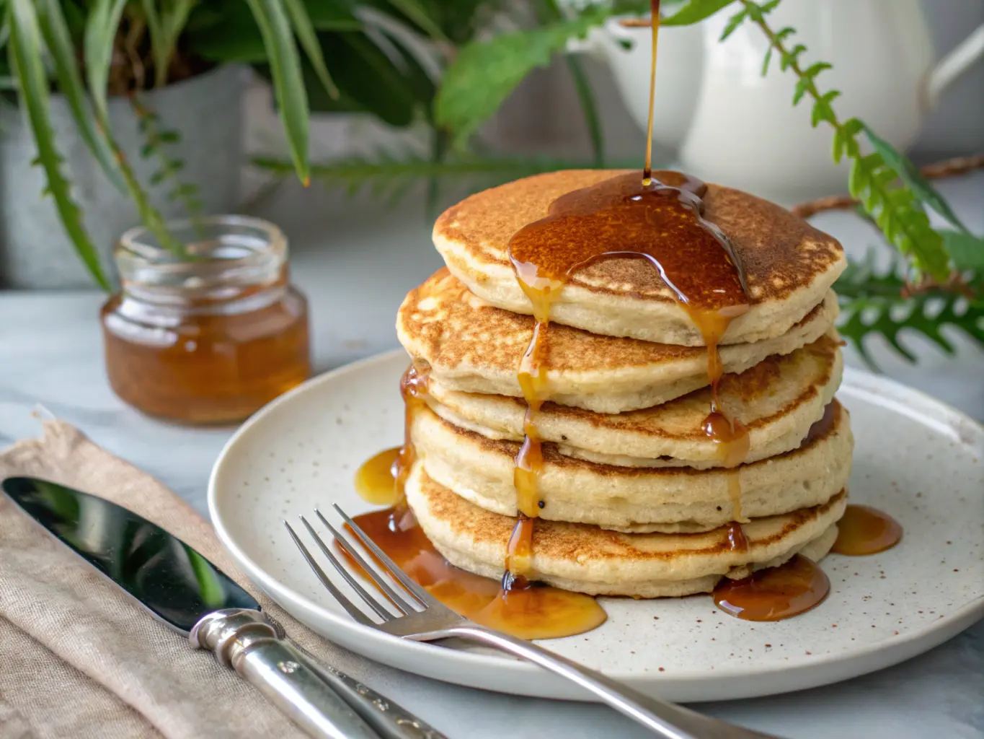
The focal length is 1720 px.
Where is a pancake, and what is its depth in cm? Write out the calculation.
Location: (633, 484)
Edge pixels: (429, 475), (845, 484)
Size in the image = √((845 - 429)² + (484 - 475)²) = 416 px
Actual size ≈ 10.0 cm
Distance = focal length · actual size / size in the image = 1720 · 10.0 / 416 = 41.3 cm
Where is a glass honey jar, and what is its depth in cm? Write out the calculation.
Location: (205, 320)
Edge pixels: (140, 409), (275, 226)
Size in the image = √((275 - 140)² + (409 - 226)²) = 227 px
Actual size ≈ 7.0 cm
Distance = focal length · actual size / size in the image = 1720 · 7.0 / 227 = 53.0 cm
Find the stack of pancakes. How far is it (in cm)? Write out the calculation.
Location: (628, 404)
Edge pixels: (417, 364), (849, 431)
Size in the image = √((849 - 417)² + (431 - 364)²) = 437 px
Actual size ≈ 10.5 cm
Distance = focal length · actual size / size in the image = 1720 · 10.5 / 437 = 41.3 cm
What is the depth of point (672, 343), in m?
0.399
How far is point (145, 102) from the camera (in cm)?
60.0
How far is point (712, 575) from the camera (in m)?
0.415
